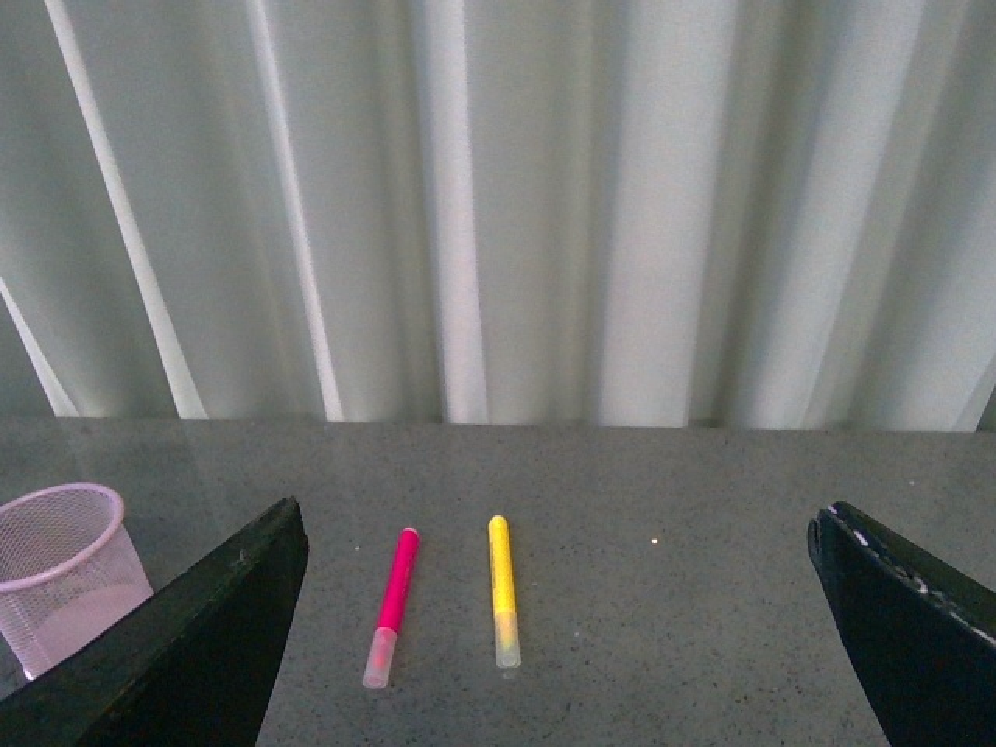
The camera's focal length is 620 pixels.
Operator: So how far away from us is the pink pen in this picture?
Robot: It's about 428mm away.
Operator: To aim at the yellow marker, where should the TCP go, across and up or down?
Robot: About 6mm left and 282mm down.
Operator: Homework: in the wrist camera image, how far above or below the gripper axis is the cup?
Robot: You need 196mm down.
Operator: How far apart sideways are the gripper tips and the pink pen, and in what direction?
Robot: Just about 82mm left.
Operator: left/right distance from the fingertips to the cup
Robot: For the cup: 244mm left.
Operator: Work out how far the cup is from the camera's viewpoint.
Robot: Looks like 340mm.
